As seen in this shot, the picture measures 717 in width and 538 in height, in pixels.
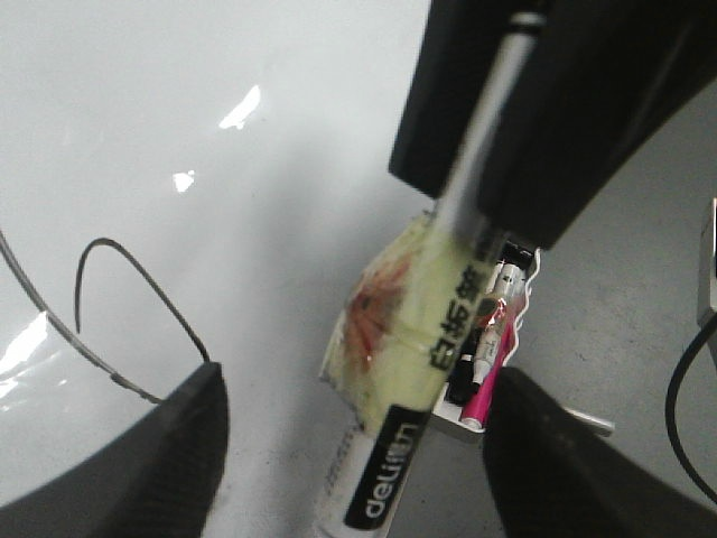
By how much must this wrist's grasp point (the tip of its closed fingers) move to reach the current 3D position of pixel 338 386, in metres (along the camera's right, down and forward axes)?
(-0.004, -0.003, 0.001)

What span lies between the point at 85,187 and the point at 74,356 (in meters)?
0.050

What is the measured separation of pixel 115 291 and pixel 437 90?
0.116 m

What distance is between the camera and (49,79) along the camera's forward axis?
0.168 m

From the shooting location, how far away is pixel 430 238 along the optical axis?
0.106 metres

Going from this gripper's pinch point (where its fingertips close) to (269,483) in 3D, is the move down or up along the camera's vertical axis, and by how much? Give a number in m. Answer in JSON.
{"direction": "down", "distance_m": 0.047}

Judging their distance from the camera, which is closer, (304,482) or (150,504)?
(150,504)

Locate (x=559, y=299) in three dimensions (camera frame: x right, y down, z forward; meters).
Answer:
(0.481, 0.128, 1.332)

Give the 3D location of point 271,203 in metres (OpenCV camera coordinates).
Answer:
(-0.034, -0.017, 0.213)

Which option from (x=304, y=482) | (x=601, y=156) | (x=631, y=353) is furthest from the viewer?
(x=631, y=353)

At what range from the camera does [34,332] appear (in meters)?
0.151

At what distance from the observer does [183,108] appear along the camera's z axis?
0.643 feet

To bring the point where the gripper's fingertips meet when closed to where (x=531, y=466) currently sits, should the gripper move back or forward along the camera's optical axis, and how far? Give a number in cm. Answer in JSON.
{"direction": "back", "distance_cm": 2.4}

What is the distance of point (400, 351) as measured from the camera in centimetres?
10.5

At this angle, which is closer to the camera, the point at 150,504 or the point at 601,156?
the point at 150,504

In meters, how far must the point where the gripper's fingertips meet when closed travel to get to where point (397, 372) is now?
0.016

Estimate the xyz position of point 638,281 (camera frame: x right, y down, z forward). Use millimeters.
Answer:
(684, 86, 1366)

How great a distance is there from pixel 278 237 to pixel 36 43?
9.8cm

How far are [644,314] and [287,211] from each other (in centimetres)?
133.1

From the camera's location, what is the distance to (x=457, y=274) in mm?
104

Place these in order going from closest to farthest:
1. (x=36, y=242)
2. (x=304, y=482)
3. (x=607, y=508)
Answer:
(x=607, y=508) → (x=36, y=242) → (x=304, y=482)

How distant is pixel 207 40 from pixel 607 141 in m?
0.163

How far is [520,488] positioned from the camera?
0.097m

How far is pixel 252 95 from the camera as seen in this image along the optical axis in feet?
0.716

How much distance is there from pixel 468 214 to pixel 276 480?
132 mm

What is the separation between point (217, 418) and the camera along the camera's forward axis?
104 mm
